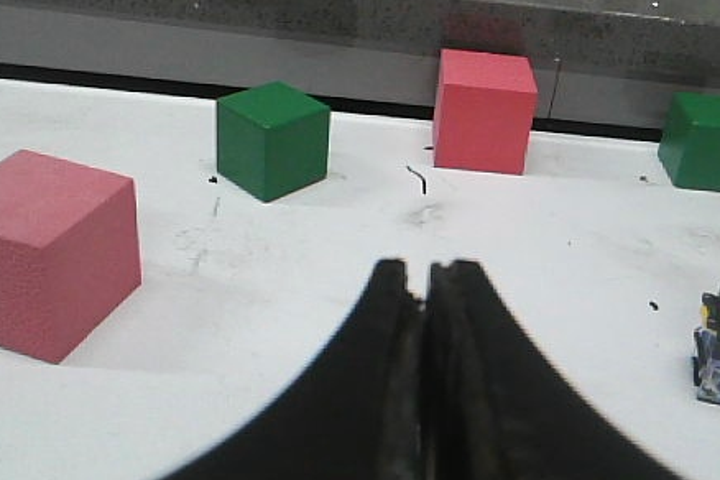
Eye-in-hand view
Operator: Someone behind the camera has a finger on the green cube at pixel (273,130). Should I tell them to slide it left or right to reach the pink cube at pixel (32,245)? Return JSON.
Robot: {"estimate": "left"}
Operator: After a quarter turn counterclockwise, is the pink cube at pixel (32,245) above or below the green cube at pixel (273,130)? Return JSON.
Robot: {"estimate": "below"}
